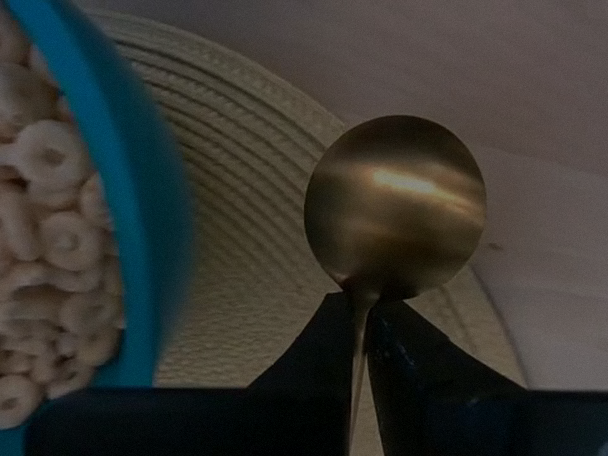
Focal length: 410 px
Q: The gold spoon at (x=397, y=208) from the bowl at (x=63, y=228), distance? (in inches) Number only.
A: 3.3
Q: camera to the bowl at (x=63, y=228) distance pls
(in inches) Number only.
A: 4.2
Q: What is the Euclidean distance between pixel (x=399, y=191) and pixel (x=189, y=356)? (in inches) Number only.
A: 4.5
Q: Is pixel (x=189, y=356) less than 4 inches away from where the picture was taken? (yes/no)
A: No.
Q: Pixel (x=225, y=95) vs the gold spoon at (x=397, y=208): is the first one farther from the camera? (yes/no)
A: Yes.
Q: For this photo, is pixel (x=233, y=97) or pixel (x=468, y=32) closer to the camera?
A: pixel (x=468, y=32)
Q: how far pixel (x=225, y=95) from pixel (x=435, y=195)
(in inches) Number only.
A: 3.1
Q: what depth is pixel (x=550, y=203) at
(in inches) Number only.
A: 4.4
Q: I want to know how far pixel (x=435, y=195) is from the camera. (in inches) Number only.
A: 3.5
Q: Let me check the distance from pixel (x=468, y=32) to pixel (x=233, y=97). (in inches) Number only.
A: 2.8
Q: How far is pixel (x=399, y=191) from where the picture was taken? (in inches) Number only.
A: 3.5
